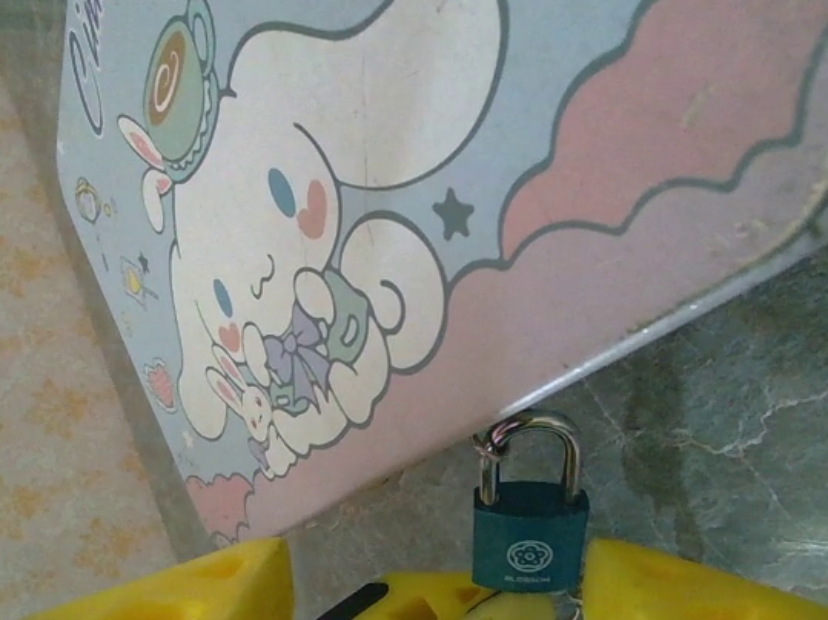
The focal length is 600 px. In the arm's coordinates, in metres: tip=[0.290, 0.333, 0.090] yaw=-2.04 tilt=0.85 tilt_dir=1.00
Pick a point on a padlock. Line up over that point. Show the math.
Padlock: at (529, 524)
Going straight down, the gripper lands at: (671, 419)
Offset right in the picture ≈ -0.008 m
Offset up in the picture ≈ -0.014 m
Picture right, in the arm's axes = (cos(yaw), sin(yaw)) = (cos(-2.04), sin(-2.04)) = (-0.452, -0.892)
Picture up, in the arm's axes = (-sin(yaw), cos(yaw)) = (0.892, -0.452)
Move = offset right × picture right + offset up × picture up = -0.008 × (-0.452, -0.892) + (-0.014) × (0.892, -0.452) = (-0.009, 0.013) m
Goal = tip + move = (0.290, 0.333) + (-0.009, 0.013) = (0.281, 0.346) m
Length of the move = √((-0.009)² + 0.013²) = 0.016 m
Lined up already (within 0.02 m)? 0.016 < 0.02, so yes
